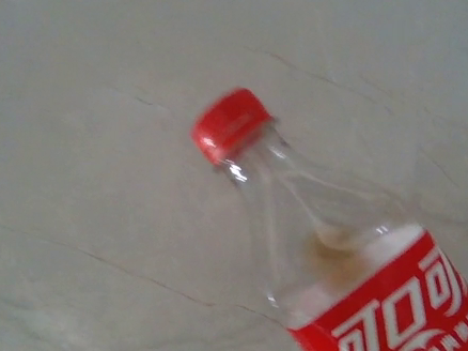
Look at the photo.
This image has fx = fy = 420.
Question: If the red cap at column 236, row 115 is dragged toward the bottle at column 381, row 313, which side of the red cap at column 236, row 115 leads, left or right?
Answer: Right.

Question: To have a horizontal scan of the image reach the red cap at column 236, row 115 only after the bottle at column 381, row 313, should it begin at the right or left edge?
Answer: Right.

